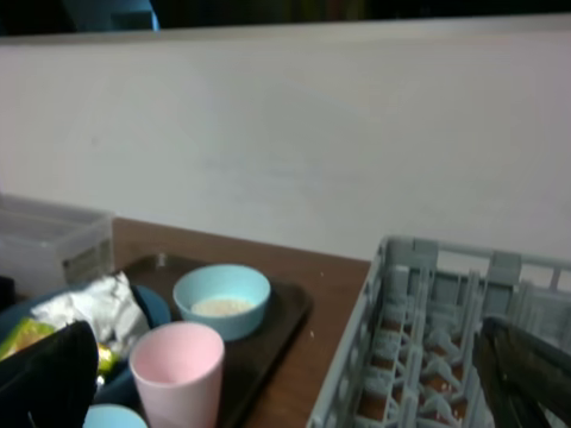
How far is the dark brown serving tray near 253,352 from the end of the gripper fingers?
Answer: 14.8 in.
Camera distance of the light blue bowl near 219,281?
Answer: 20.9 in.
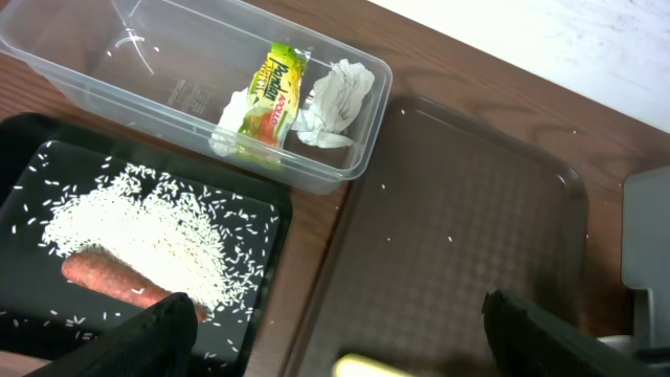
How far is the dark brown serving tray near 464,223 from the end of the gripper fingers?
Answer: 13.7 in.
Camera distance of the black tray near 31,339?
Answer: 11.3 in.
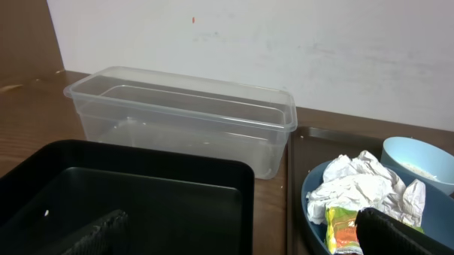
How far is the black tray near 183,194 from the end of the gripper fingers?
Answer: 9.5 in.
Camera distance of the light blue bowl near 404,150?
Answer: 16.7 in.
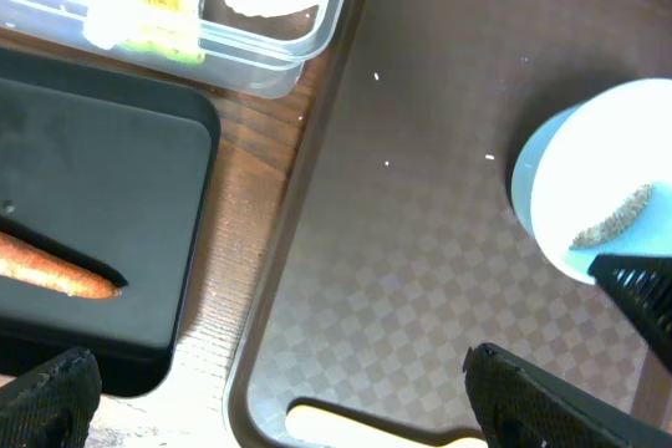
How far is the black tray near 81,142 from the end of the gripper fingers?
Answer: 9.5 in.
